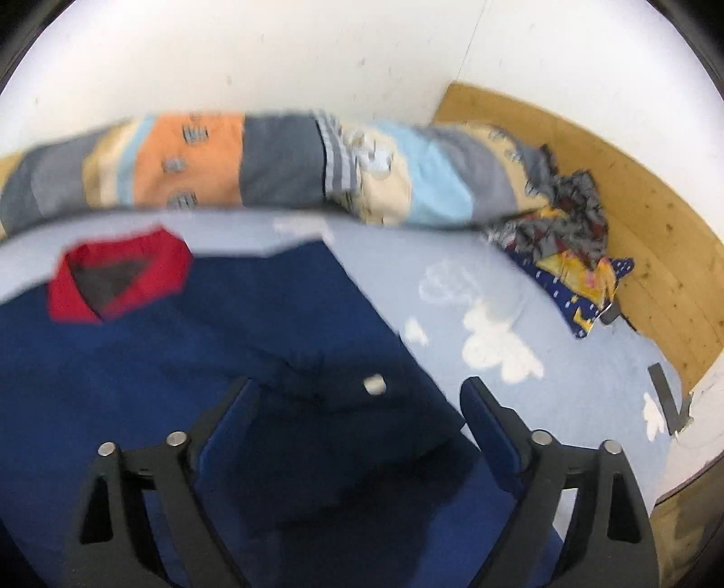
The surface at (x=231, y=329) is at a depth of 0.21m.
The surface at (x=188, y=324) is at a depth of 0.20m.
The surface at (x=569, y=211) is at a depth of 0.51m.
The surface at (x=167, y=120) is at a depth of 0.33m.
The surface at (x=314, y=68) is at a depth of 0.69m.
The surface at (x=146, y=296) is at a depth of 0.20m.
